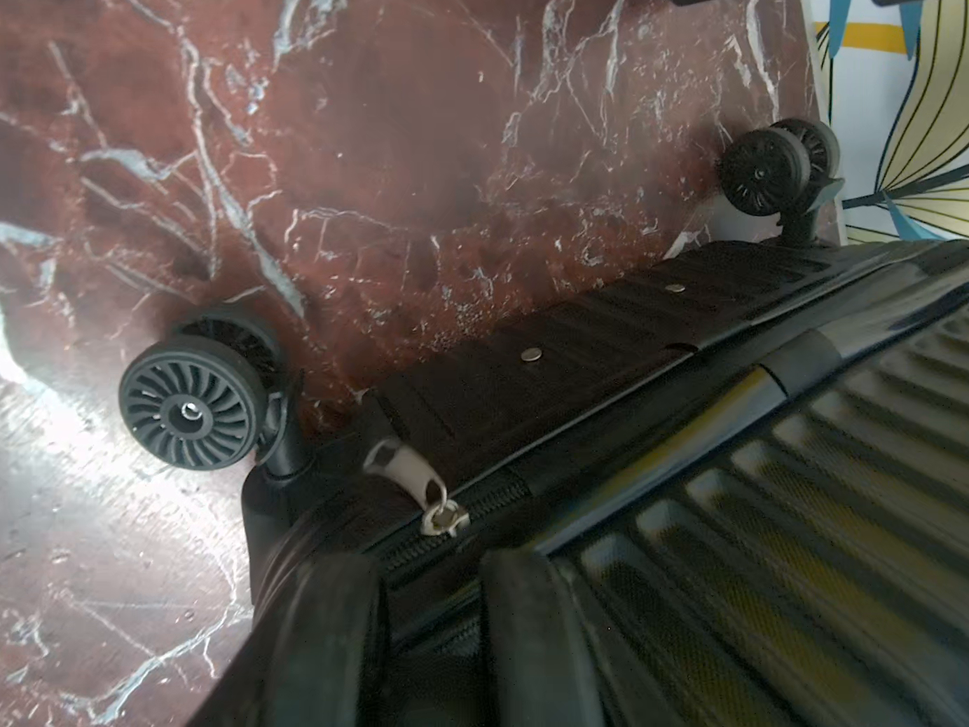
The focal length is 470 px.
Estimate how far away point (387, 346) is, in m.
0.255
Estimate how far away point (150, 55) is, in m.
0.178
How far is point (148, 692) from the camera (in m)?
0.251
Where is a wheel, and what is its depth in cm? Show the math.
Position in the image: (763, 167)
Edge pixels: (752, 131), (778, 212)
Apparent size = √((778 - 752)² + (212 - 131)²) = 85 px
Actual size ≈ 5.0 cm
Distance = focal length · actual size / apparent size = 470 · 5.0 / 85 = 27.6 cm
